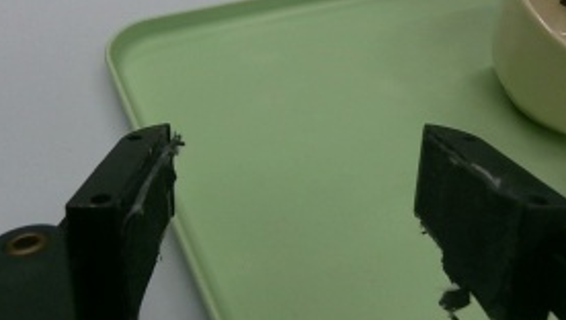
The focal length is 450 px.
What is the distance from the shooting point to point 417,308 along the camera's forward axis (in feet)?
0.598

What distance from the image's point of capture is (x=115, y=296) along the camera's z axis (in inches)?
2.82

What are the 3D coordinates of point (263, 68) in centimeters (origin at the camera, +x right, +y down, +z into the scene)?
(-1.2, -5.5, 26.5)

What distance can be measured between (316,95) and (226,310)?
0.132 meters

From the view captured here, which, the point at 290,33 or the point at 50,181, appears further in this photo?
the point at 290,33

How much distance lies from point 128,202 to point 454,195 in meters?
0.063

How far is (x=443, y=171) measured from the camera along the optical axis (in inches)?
3.75

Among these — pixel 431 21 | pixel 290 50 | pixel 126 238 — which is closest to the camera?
pixel 126 238

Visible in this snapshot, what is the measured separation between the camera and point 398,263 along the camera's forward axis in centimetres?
19.4

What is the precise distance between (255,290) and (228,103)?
0.349 ft

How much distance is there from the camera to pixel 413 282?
18.9cm

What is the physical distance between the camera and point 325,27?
0.300 m

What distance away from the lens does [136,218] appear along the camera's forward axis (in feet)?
0.242

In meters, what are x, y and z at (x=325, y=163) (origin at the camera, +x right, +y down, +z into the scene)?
(0.021, 0.001, 0.224)

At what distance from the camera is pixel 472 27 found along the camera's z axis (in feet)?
1.053

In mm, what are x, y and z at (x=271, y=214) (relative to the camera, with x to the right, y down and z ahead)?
(-5, 24, 202)

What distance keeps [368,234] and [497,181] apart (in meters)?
0.124

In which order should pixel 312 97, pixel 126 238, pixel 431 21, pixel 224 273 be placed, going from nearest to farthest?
pixel 126 238 < pixel 224 273 < pixel 312 97 < pixel 431 21

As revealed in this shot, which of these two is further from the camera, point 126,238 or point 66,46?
point 66,46

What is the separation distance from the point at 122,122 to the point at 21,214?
0.218 feet

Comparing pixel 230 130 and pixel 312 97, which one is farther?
pixel 312 97

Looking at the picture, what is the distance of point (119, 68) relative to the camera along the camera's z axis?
24.7cm

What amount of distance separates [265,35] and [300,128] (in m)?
0.083
